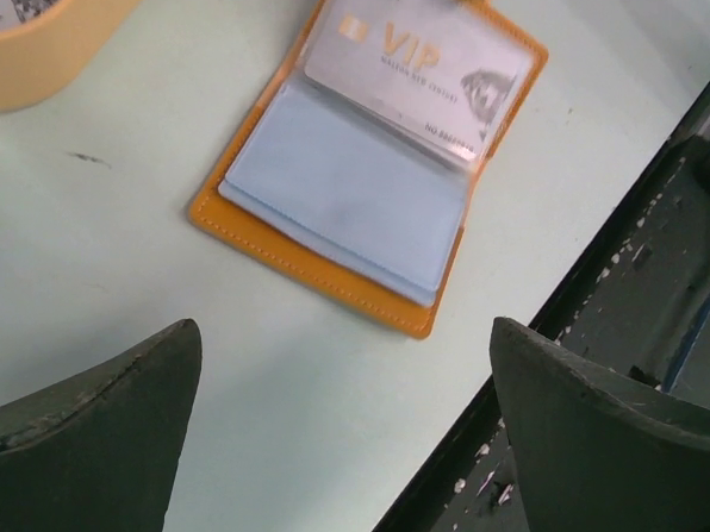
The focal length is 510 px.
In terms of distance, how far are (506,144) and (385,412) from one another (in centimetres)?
15.1

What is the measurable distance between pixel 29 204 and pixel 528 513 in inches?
7.00

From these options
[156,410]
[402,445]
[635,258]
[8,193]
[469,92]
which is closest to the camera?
[156,410]

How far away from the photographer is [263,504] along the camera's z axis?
17.1 centimetres

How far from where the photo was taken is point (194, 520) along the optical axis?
162 millimetres

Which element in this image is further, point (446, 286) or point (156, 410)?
point (446, 286)

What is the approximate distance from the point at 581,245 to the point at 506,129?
0.07 meters

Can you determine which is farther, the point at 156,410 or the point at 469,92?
the point at 469,92

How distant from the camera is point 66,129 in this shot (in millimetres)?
182

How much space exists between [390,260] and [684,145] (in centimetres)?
23.3

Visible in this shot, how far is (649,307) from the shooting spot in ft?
0.87

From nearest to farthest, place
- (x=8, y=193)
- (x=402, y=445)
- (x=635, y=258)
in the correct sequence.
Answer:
(x=8, y=193) < (x=402, y=445) < (x=635, y=258)

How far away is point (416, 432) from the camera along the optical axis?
7.85 inches

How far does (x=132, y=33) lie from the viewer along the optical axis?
20.3cm

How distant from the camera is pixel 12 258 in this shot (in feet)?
0.54

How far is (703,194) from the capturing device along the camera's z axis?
31.0cm

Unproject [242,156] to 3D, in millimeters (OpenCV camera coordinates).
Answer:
(-44, -43, 201)

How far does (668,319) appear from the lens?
0.27 m

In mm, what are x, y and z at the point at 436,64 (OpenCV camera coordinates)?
(37, -92, 235)

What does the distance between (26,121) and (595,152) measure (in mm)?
273

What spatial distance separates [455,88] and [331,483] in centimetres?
17.9

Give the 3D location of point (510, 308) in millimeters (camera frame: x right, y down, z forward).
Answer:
(71, 20, 234)

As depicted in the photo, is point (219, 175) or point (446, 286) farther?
point (446, 286)
